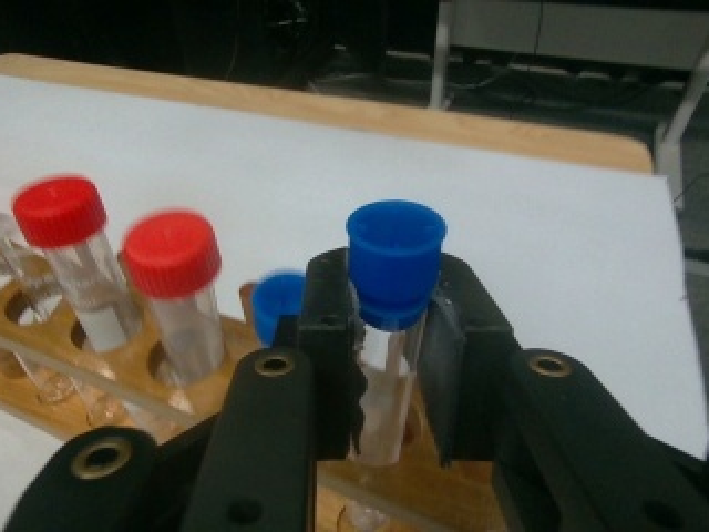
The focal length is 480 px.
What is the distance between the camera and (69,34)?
1480 mm

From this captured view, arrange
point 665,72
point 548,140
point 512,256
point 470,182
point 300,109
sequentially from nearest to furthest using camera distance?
point 512,256, point 470,182, point 548,140, point 300,109, point 665,72

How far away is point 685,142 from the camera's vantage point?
1.566 metres

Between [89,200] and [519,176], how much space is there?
307mm

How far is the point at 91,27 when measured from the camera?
1.469 metres

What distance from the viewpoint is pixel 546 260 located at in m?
0.291

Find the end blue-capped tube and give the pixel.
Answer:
[395,267]

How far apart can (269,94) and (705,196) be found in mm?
1354

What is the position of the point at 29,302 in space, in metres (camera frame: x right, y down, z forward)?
(-0.105, 0.012, 0.150)

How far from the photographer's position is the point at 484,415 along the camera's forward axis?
0.260 ft

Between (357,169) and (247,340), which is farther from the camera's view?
(357,169)

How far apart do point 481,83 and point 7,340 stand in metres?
1.993

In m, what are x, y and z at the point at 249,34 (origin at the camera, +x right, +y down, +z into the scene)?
(-0.337, -0.741, 1.522)

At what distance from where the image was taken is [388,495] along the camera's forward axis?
0.095 meters

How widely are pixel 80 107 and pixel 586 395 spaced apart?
52.9cm

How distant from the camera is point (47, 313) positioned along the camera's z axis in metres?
0.152

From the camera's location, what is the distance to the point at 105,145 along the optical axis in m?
0.406

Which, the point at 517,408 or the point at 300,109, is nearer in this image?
the point at 517,408
